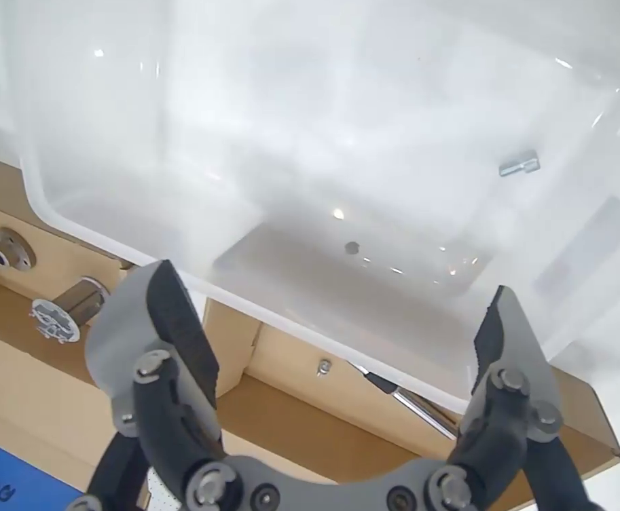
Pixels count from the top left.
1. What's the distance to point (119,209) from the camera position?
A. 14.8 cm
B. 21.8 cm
B
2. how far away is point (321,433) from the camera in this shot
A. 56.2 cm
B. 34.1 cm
B
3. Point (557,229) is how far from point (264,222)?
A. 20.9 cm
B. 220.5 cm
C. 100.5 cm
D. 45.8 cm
A
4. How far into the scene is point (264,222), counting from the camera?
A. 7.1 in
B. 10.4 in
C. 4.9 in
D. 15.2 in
B
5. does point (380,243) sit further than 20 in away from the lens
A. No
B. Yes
A
